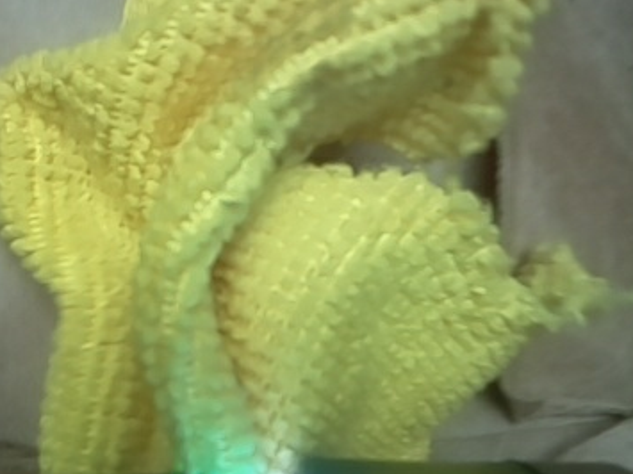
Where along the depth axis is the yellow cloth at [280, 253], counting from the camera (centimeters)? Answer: It's 7.4 centimeters away.
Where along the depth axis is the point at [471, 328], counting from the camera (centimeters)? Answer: It's 8.5 centimeters away.
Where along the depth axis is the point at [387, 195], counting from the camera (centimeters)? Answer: It's 7.8 centimeters away.
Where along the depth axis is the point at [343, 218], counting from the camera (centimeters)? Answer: It's 7.6 centimeters away.
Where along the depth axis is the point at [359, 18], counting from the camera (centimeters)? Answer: It's 7.5 centimeters away.
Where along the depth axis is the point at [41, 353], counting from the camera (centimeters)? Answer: It's 7.6 centimeters away.
